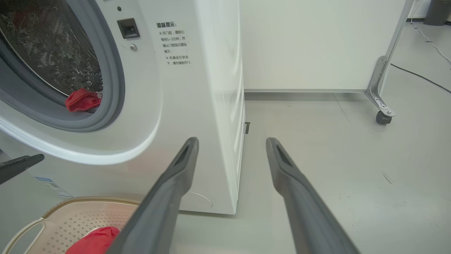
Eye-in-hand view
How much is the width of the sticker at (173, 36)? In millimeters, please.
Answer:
29
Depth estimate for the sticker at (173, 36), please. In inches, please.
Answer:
6.9
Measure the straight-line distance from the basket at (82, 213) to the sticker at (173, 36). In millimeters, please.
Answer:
460
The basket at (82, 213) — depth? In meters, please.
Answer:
0.389
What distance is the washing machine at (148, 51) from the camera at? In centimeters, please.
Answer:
20.4
